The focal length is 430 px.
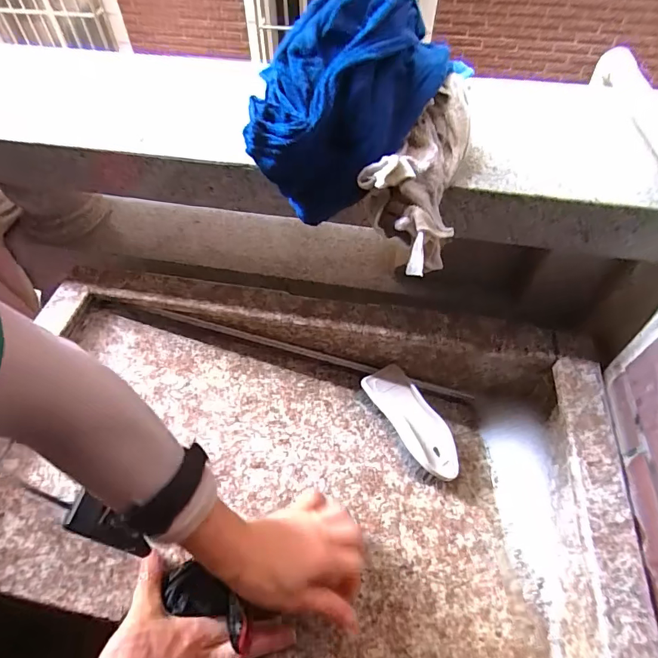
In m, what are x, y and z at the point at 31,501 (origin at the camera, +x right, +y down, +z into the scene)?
(-0.278, 0.160, 0.406)

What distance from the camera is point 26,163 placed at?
41.7 cm

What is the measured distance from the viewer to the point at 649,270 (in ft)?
1.275

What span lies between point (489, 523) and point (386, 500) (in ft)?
0.386

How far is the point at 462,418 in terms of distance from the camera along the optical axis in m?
0.546

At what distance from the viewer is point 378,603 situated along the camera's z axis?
42.0 cm

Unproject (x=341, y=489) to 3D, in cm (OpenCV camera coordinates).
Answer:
(1.2, 16.9, 46.7)

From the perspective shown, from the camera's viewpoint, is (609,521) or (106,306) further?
(106,306)

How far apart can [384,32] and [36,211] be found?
485mm

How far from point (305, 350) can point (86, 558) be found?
30.0cm

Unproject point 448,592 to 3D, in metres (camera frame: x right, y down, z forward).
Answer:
(0.115, 0.256, 0.438)

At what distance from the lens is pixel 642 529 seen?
1.185ft

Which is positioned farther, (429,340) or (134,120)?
(134,120)

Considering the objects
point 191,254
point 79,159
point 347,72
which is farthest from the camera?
point 191,254

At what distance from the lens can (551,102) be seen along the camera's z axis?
0.473 m

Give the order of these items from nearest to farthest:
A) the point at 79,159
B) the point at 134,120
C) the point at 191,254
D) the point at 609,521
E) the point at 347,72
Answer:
the point at 347,72
the point at 609,521
the point at 79,159
the point at 191,254
the point at 134,120

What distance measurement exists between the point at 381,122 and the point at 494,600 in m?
0.453

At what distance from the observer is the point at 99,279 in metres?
0.514

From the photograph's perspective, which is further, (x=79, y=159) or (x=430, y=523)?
(x=430, y=523)

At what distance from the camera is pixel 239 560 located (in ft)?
1.104

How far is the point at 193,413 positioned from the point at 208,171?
257 millimetres

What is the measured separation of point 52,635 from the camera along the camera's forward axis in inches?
16.71

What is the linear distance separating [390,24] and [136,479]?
360 millimetres
